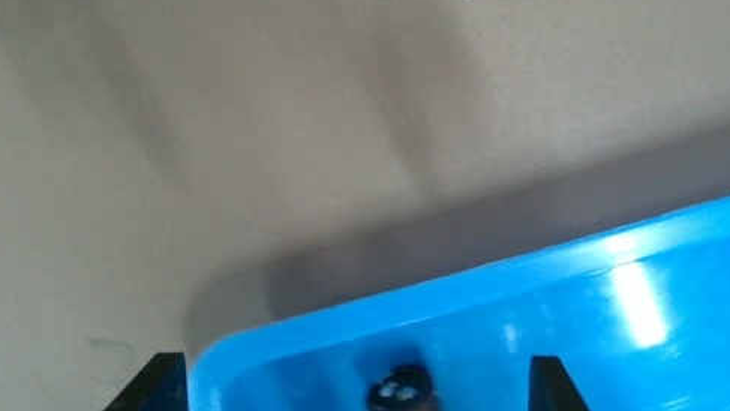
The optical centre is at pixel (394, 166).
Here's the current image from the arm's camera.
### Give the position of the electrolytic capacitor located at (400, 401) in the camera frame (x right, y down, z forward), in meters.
(0.003, 0.092, 0.227)

